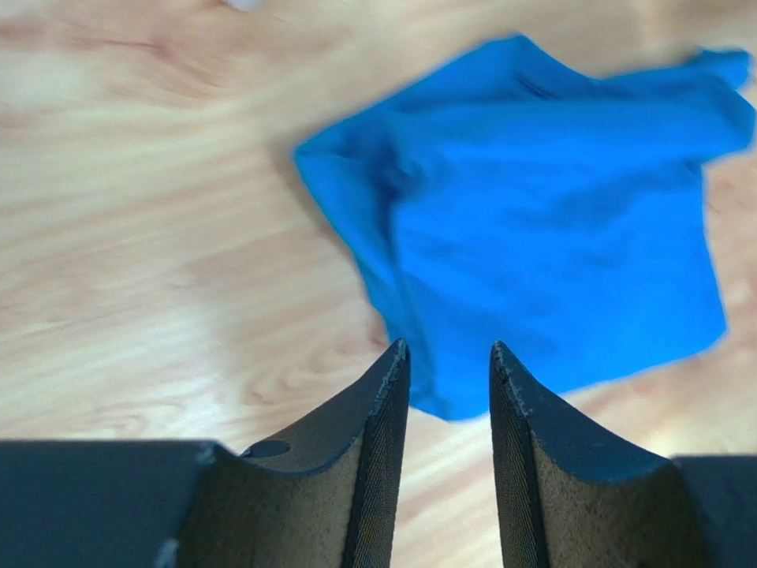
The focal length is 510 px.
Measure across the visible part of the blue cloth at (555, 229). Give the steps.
Physical size ≈ 21.8 cm
Endpoints: (504, 40), (597, 382)
Size in pixels = √((597 − 504)² + (382 − 40)²) = 354 px
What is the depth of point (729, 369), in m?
0.40
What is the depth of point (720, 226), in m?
0.38
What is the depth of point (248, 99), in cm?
25.9
